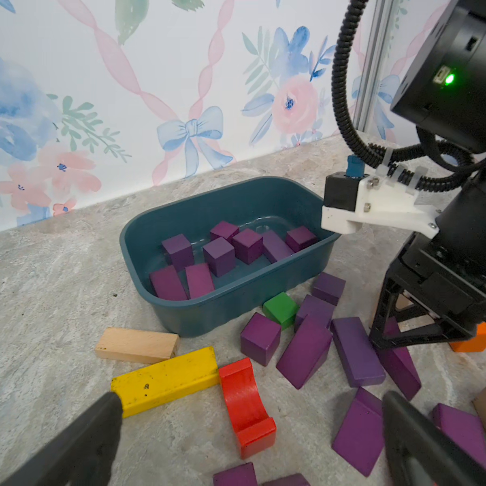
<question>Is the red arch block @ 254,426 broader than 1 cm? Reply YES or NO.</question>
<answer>YES</answer>
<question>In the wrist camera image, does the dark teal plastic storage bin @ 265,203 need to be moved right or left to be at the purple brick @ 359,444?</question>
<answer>right</answer>
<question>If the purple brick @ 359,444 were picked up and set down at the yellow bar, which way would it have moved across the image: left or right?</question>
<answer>left</answer>
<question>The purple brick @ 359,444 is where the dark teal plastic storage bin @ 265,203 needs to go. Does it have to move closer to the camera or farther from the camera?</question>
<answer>closer</answer>
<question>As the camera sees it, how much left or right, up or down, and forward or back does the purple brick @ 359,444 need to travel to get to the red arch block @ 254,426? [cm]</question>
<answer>7.7 left / 1.6 up / 0.5 back</answer>
